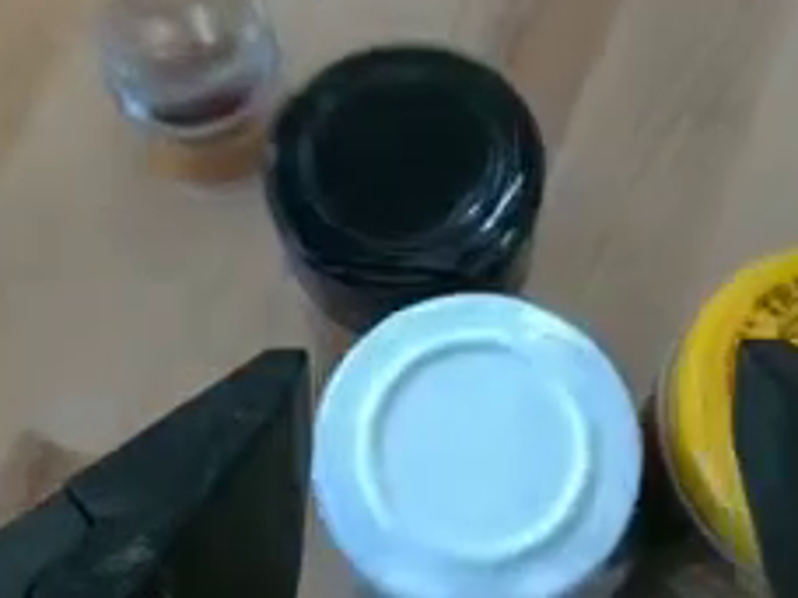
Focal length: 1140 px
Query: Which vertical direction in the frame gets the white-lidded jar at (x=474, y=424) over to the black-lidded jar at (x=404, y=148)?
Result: up
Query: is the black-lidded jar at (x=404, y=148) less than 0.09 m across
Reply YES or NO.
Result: YES
